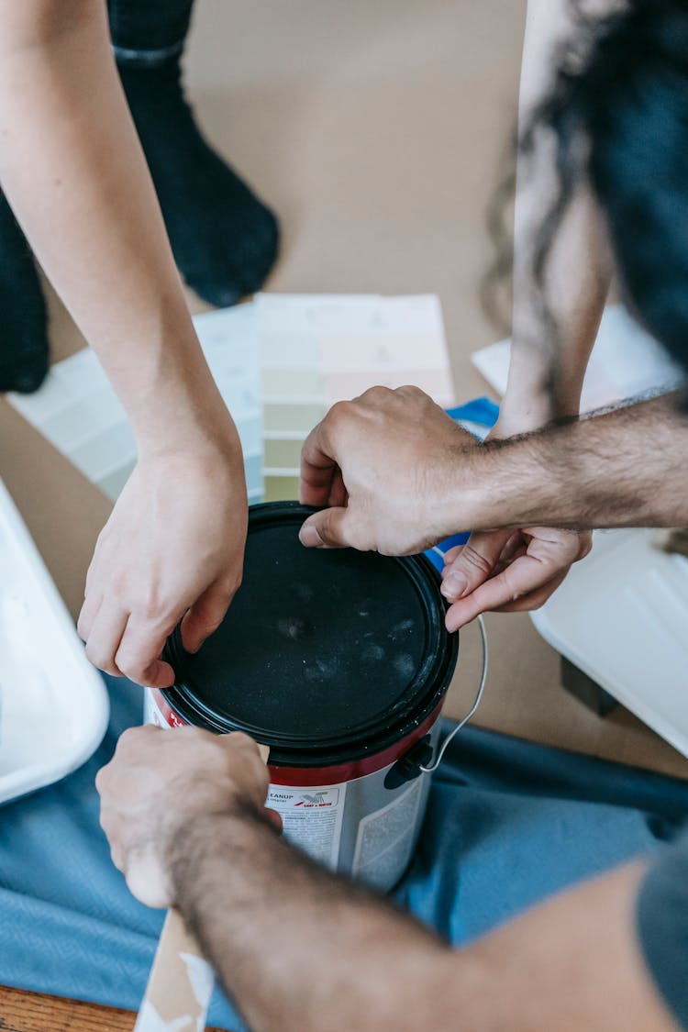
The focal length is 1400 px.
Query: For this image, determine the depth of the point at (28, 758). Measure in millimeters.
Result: Approx. 876 mm
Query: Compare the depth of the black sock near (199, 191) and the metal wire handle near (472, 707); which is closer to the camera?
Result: The metal wire handle
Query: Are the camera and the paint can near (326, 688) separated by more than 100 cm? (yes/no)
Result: No
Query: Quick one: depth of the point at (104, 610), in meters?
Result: Approx. 0.745 m
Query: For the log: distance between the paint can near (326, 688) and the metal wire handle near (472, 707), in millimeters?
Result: Approx. 127 mm
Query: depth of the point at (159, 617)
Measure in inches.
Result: Approx. 28.9 in
